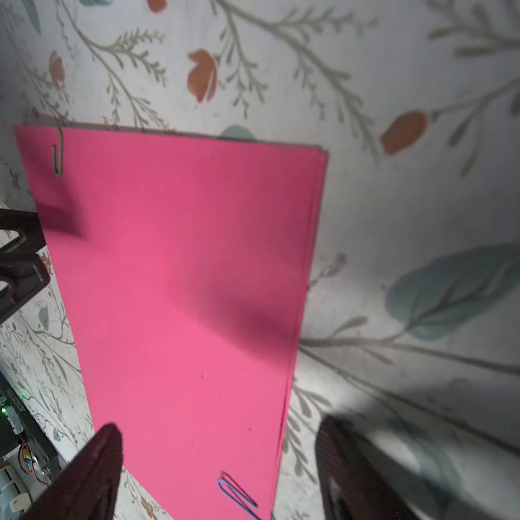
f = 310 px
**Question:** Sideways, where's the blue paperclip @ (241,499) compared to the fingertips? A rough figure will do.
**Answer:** right: 7 millimeters

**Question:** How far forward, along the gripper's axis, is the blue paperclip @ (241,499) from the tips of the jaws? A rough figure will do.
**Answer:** ~16 millimeters

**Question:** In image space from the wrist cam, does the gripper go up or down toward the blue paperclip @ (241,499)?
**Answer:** down

